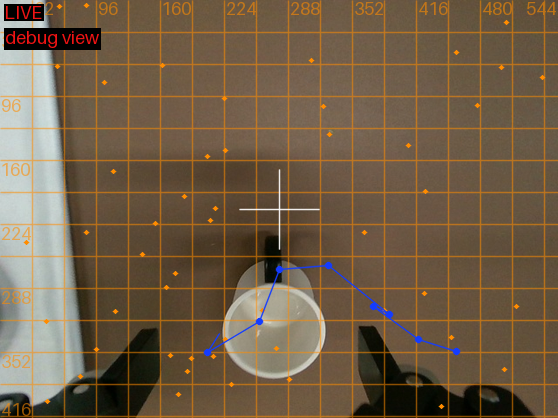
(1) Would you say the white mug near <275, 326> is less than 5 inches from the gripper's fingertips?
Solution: Nope
